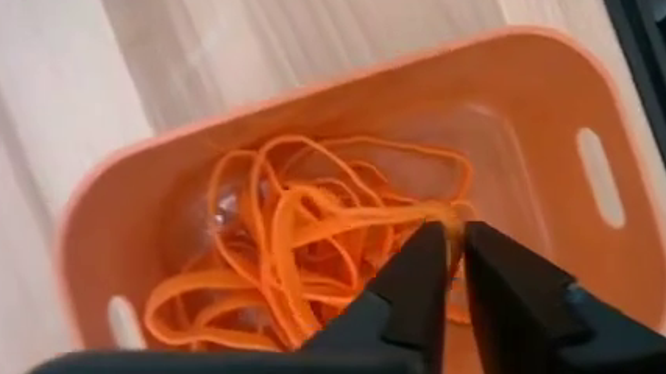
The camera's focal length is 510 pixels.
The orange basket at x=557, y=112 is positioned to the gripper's right.
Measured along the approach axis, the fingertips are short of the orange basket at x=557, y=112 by 64 millimeters.
